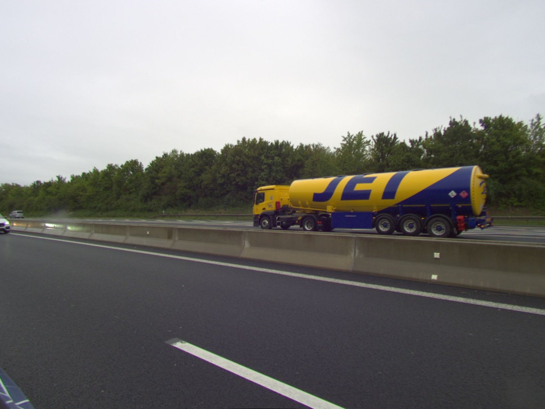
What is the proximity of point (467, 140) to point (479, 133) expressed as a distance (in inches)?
62.5

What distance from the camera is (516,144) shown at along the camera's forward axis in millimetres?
37665

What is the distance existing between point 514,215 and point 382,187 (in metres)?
5.71

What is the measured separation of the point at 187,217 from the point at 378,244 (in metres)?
49.0

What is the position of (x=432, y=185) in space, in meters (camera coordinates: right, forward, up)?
(7.57, 16.29, 0.89)

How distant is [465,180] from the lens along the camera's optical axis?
50.8ft

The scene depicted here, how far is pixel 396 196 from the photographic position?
17.4 m

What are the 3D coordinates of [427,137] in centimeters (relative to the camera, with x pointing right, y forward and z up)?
(1985, 4398, 827)

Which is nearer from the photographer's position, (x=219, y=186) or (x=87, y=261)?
(x=87, y=261)

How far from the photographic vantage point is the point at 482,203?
1513 centimetres

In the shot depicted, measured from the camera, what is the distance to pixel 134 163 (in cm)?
7404

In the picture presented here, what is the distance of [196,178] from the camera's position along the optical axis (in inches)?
2347

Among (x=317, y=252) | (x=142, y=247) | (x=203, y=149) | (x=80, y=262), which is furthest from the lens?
(x=203, y=149)

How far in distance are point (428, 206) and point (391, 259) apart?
10.6 metres

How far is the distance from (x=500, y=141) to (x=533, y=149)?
3.24 m

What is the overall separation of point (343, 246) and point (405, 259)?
55.1 inches

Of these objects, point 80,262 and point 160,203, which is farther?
point 160,203

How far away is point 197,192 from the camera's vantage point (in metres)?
59.8

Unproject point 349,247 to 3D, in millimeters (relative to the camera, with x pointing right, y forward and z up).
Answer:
(1751, 7839, -962)

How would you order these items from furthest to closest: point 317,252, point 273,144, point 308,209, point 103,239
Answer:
1. point 273,144
2. point 308,209
3. point 103,239
4. point 317,252

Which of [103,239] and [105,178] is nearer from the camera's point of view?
[103,239]

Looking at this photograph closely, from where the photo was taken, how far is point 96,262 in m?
9.67

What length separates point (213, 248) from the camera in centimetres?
1075
